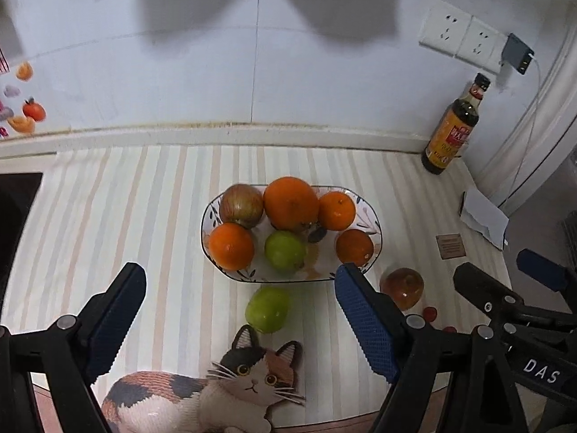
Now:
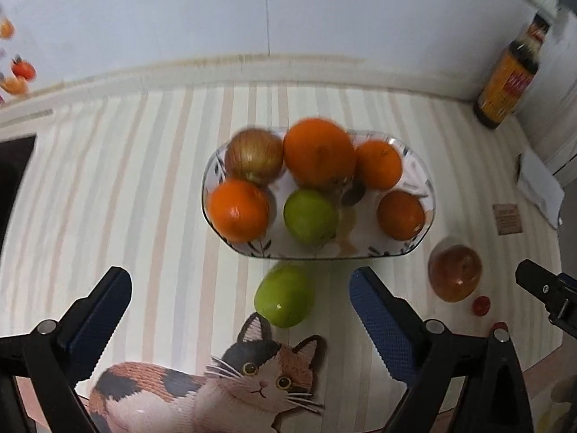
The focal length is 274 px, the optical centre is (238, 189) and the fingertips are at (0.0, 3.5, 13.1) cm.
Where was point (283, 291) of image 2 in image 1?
[267, 305]
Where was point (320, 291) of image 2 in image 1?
[294, 306]
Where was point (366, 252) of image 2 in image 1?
[328, 276]
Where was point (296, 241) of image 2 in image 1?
[275, 270]
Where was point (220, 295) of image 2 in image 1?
[216, 314]
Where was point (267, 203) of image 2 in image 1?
[252, 240]
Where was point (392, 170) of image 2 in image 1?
[347, 214]
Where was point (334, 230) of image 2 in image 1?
[303, 261]
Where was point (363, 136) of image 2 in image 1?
[324, 188]
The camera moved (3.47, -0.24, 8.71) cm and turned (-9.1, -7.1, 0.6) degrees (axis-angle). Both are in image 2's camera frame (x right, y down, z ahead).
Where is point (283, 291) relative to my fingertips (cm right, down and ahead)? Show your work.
Same point in image 1: (267, 305)
Lens distortion: too large to triangulate
Depth ≈ 22.4 cm
Right of the camera ≈ 3.9 cm
Down from the camera ≈ 8.9 cm
Offset = (right, down, depth) - fingertips = (3.9, 8.9, 22.4) - (0.0, 3.5, 13.1) = (3.9, 5.4, 9.3) cm
Is that point where the fingertips would close? no
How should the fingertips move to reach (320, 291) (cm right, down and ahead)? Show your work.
Same point in image 1: (294, 306)
Lens distortion: too large to triangulate
Depth ≈ 26.2 cm
Right of the camera ≈ 8.6 cm
Down from the camera ≈ 10.6 cm
Offset = (right, down, depth) - fingertips = (8.6, 10.6, 26.2) - (0.0, 3.5, 13.1) = (8.6, 7.1, 13.1) cm
Is that point where the fingertips would close? no
